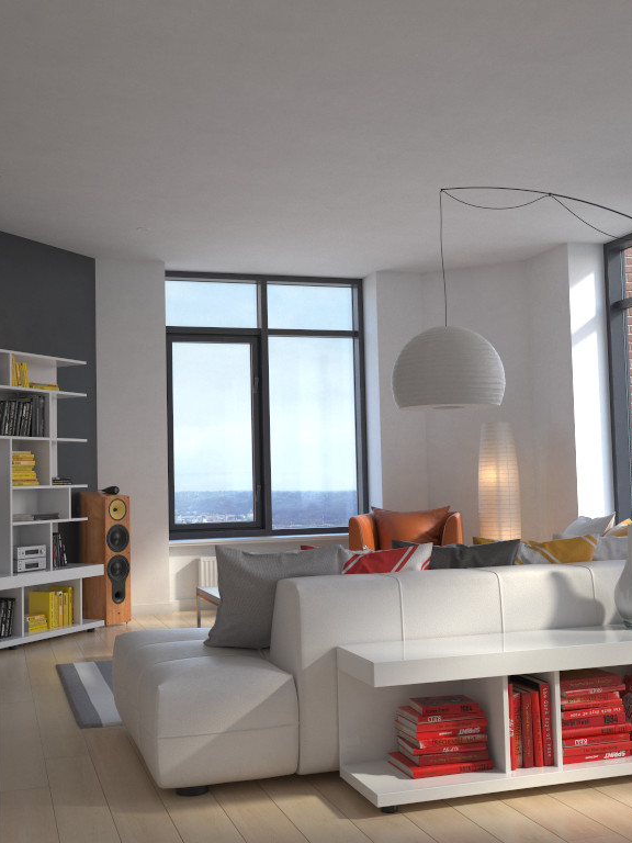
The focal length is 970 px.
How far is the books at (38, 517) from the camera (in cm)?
714.8
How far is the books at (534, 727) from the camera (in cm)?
348.7
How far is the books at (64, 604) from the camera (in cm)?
722.5
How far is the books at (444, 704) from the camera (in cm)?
344.9
